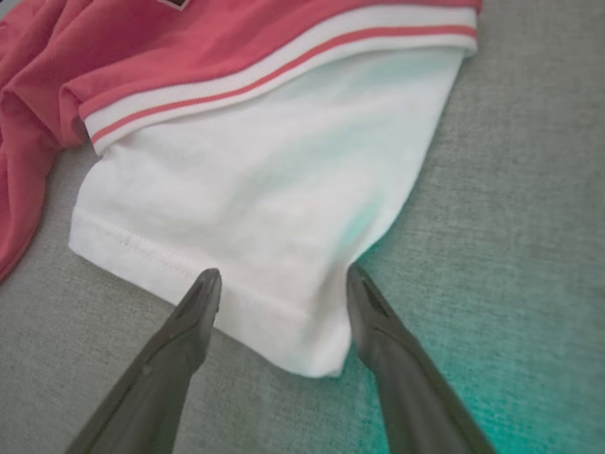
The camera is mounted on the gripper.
- front-most of the white sleeve located at (277, 221), the spot at pixel (173, 56): The white sleeve located at (277, 221)
- the spot at pixel (600, 307) depth value: 82mm
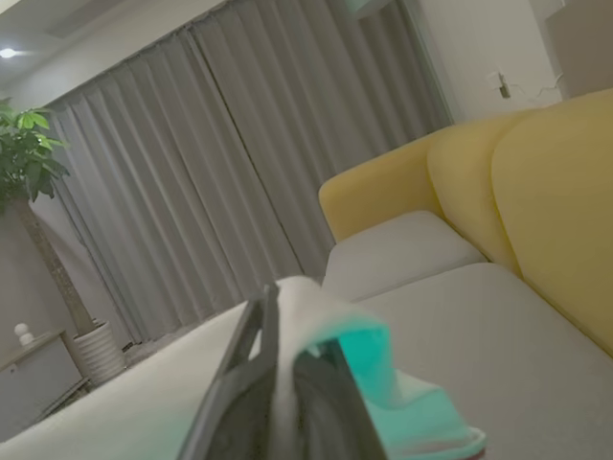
- front-most of the spot at pixel (11, 408), the grey sofa seat located at (578, 414): The grey sofa seat located at (578, 414)
- the spot at pixel (230, 76) depth value: 3437mm
